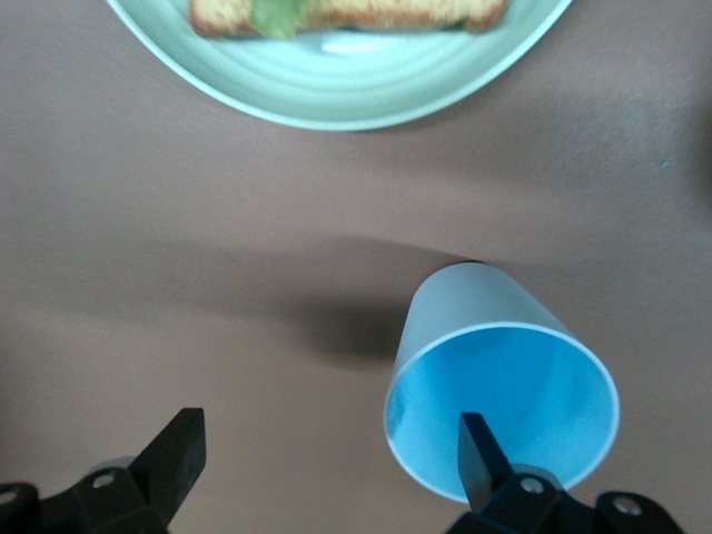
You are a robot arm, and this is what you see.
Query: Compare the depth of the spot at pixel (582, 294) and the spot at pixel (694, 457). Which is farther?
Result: The spot at pixel (694, 457)
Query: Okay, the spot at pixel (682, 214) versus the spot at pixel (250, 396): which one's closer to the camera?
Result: The spot at pixel (682, 214)
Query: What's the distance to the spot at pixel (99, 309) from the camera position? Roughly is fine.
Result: Approx. 24cm
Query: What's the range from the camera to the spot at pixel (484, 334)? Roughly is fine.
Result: Approx. 23cm
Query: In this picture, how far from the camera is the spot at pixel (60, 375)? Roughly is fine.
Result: Approx. 26cm
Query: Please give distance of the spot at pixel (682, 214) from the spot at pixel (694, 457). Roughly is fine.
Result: Approx. 15cm
